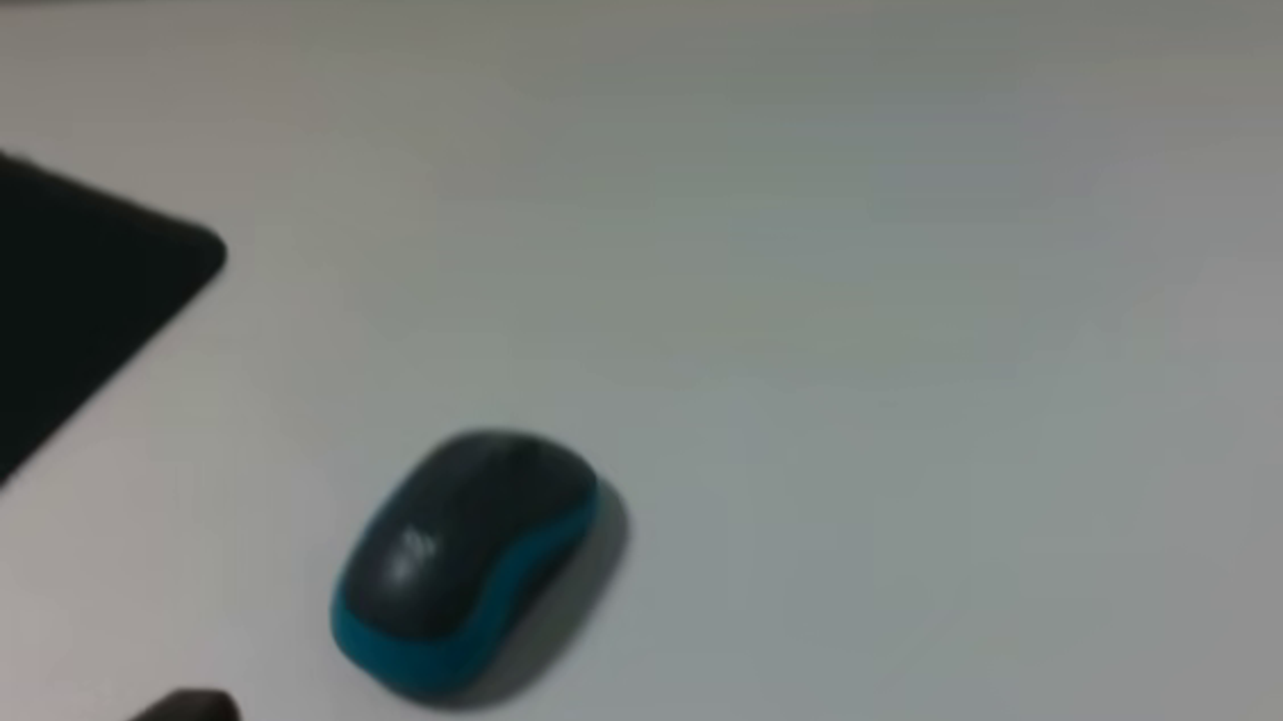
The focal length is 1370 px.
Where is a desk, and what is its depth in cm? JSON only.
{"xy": [1024, 224], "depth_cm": 55.6}
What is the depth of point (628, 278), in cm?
54.9
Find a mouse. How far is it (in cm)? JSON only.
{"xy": [467, 560], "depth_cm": 40.2}
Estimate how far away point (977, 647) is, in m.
0.419
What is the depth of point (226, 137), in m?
0.634
